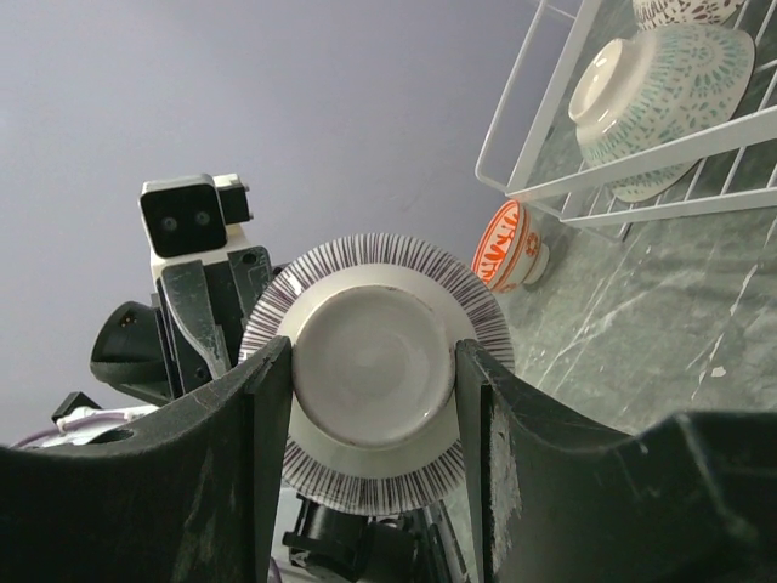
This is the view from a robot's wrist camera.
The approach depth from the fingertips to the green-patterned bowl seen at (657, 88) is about 17.5 cm.
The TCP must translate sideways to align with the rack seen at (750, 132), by 12.4 cm right.
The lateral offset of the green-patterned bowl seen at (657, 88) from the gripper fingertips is 14.9 cm right.
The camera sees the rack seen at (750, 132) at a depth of 16.1 cm.
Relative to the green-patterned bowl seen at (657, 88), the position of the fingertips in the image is lower.
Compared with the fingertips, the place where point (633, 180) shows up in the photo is higher.
